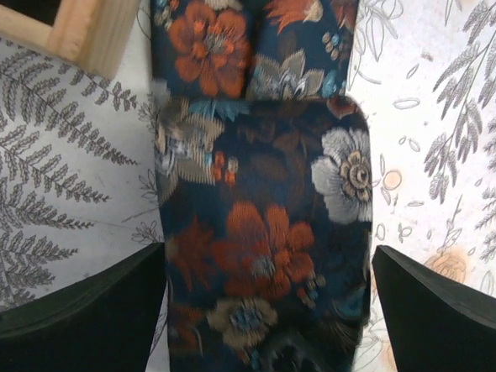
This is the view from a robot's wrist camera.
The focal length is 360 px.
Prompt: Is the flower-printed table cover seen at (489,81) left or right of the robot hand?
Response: Right.

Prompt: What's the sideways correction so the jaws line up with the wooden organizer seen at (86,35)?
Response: Left 4.3 centimetres.

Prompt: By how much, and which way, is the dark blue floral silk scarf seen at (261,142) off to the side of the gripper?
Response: Left 0.2 centimetres.

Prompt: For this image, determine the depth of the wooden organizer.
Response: 8.5 centimetres.

